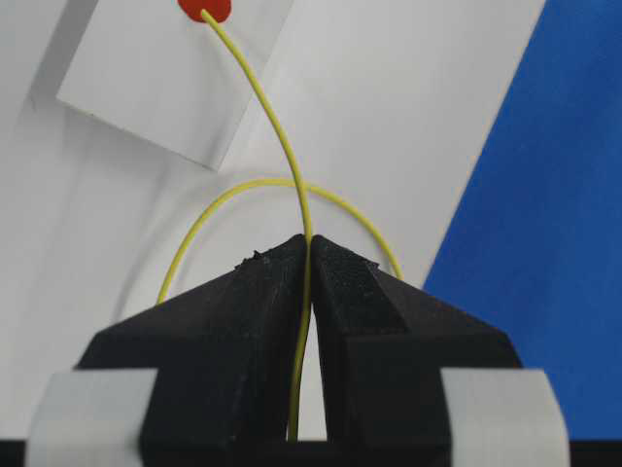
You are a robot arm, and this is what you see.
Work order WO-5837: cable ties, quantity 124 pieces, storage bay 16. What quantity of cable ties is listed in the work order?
124 pieces
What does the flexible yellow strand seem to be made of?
Plastic or rubber-coated cord
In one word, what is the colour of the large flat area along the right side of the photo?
Blue
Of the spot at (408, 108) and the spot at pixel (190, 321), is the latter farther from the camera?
no
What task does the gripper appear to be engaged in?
Handling a thin cable
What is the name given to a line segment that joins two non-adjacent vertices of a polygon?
A line segment joining two non-adjacent vertices of a polygon is called a diagonal.
